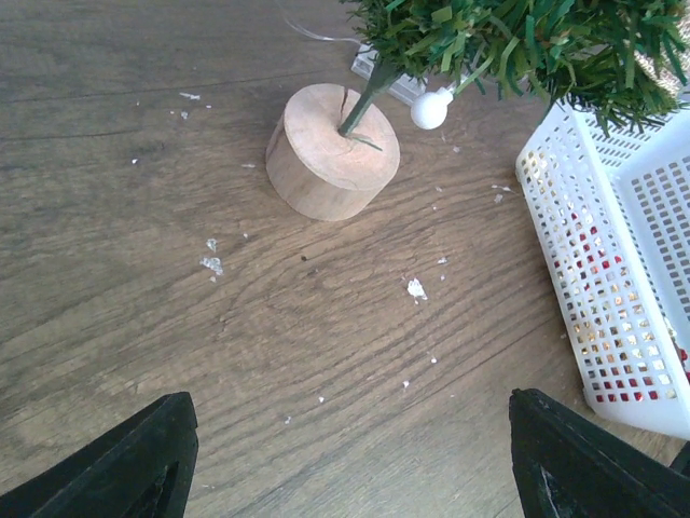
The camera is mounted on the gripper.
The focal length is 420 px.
more distant of point (x=616, y=473) / point (x=548, y=151): point (x=548, y=151)
nearest pick (point (x=22, y=366), point (x=341, y=340)): point (x=22, y=366)
far object point (x=536, y=44) vs point (x=122, y=101): point (x=122, y=101)
range to point (x=182, y=303): 267mm
range point (x=548, y=151) to point (x=341, y=340): 273mm
